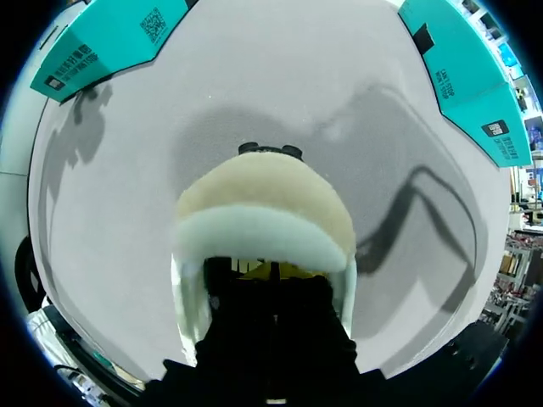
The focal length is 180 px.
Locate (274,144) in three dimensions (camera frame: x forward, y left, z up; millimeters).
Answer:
(146, 1, 42)

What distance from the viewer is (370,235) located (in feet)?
0.487

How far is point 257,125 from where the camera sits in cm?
14.5

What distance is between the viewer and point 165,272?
14.0 cm

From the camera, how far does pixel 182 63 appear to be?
14.3cm

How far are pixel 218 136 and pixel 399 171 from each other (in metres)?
0.176

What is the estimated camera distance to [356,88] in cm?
15.0

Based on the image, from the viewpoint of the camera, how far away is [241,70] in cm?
14.6

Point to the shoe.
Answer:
(263, 203)

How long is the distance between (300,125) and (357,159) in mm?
60

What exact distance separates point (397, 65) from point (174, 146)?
290 mm

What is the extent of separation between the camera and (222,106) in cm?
14.4

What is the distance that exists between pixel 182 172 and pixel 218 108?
0.065 metres

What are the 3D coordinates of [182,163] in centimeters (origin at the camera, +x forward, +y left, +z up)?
(14.2, 8.2, 2.9)

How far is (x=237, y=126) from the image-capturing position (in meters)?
0.145
